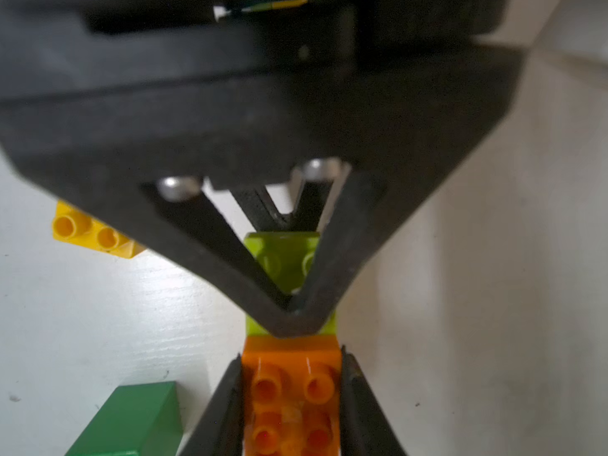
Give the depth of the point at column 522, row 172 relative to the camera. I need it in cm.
About 15 cm.
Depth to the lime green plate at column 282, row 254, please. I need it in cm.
About 9 cm.
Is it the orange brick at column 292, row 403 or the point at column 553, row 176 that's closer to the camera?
The orange brick at column 292, row 403.
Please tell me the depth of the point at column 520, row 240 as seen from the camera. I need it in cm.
About 15 cm.
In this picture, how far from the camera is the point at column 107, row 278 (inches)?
About 5 in.
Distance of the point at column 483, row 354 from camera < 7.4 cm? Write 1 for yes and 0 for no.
0
